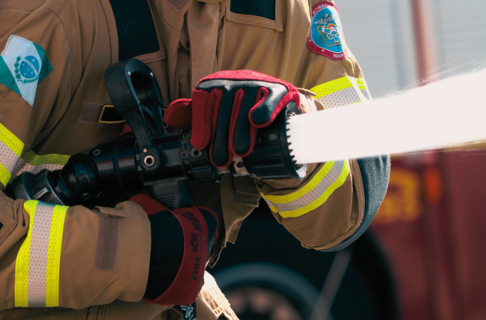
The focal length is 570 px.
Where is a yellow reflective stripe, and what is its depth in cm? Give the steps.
Pixel: (24, 259)
Endpoints: (19, 306), (31, 200)
Apparent span = sqrt((31 - 19)^2 + (306 - 200)^2) = 107 px
True span: about 14.0 cm
Depth = focal length * true span / apparent span = 570 * 14.0 / 107 = 74.6 cm
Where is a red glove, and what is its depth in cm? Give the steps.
Pixel: (231, 111)
Endpoints: (171, 126), (295, 87)
Apparent span = sqrt((295 - 171)^2 + (126 - 87)^2) = 130 px
True span: about 17.3 cm
Depth = focal length * true span / apparent span = 570 * 17.3 / 130 = 75.9 cm
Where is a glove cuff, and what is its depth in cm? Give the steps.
Pixel: (189, 260)
Endpoints: (179, 303), (197, 210)
Apparent span = sqrt((197 - 179)^2 + (303 - 210)^2) = 95 px
True span: about 13.5 cm
Depth = focal length * true span / apparent span = 570 * 13.5 / 95 = 81.0 cm
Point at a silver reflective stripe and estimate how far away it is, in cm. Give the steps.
Pixel: (39, 255)
Endpoints: (35, 306), (43, 203)
Apparent span = sqrt((43 - 35)^2 + (306 - 203)^2) = 103 px
True span: about 13.6 cm
Depth = focal length * true span / apparent span = 570 * 13.6 / 103 = 75.3 cm
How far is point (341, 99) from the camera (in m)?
0.993
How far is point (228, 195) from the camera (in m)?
1.009
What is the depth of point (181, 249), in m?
0.786
